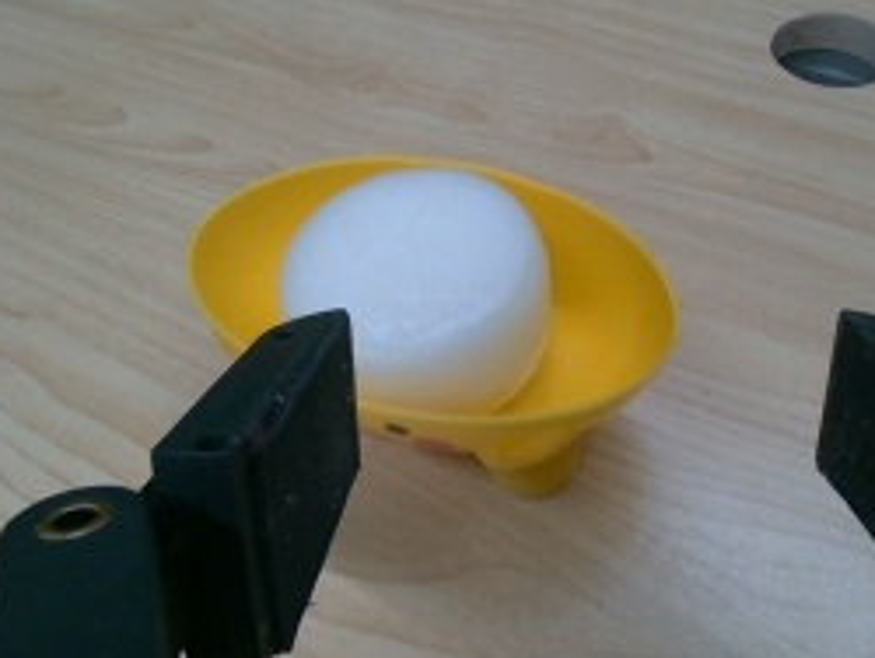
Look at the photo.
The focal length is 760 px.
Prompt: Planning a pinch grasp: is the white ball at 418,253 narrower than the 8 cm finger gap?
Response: Yes

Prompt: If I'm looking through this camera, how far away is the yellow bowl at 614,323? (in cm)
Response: 19.7 cm

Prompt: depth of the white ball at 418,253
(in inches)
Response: 6.9 in

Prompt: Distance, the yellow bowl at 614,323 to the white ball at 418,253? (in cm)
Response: 5.5 cm

